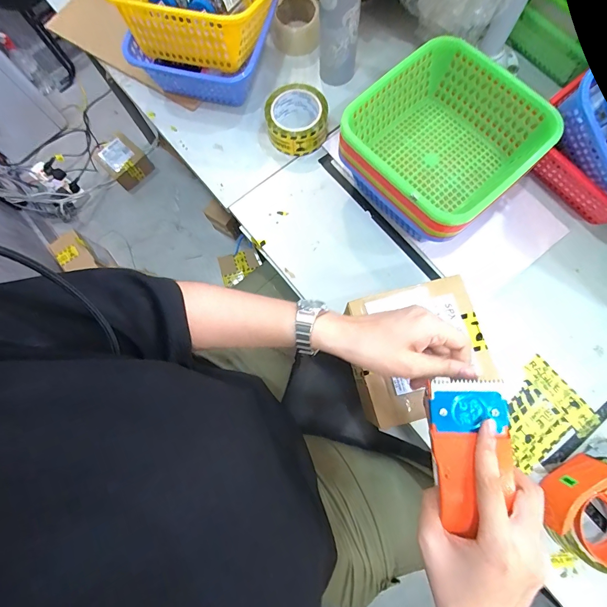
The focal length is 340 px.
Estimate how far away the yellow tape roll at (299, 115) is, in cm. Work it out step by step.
Edge pixels: (296, 83), (296, 156)
True size: about 12.8 cm
Size in pixels = 156 - 83 = 73 px
Depth = focal length * true size / size in pixels = 340 * 12.8 / 73 = 59.6 cm
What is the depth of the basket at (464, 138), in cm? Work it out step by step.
Edge pixels: (384, 204), (519, 79)
True size: about 26.3 cm
Size in pixels = sqrt((519 - 384)^2 + (204 - 79)^2) = 184 px
Depth = focal length * true size / size in pixels = 340 * 26.3 / 184 = 48.6 cm
